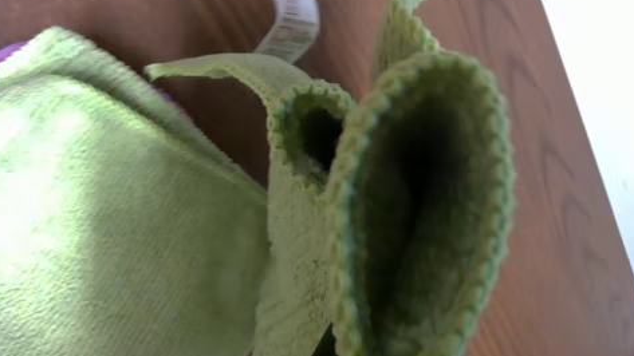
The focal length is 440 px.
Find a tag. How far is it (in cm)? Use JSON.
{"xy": [290, 36], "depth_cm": 27.0}
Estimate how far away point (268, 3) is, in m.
0.261
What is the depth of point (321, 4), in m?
0.286
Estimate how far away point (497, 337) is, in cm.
44.8
